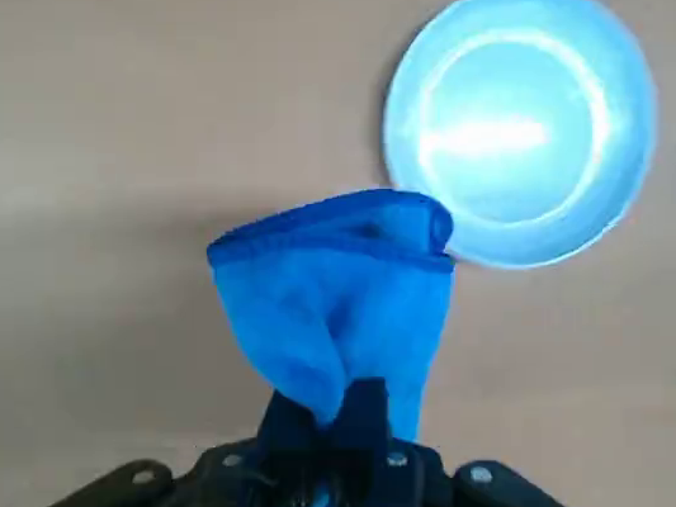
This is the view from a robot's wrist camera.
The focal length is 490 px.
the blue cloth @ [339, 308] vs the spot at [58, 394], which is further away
the spot at [58, 394]
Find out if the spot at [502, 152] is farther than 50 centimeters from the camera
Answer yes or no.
no
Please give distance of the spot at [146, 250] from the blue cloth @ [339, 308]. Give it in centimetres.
25.8 centimeters
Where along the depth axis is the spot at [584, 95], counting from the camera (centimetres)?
35.3 centimeters
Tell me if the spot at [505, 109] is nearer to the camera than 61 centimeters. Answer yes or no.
yes
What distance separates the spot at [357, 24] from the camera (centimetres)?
34.3 centimeters
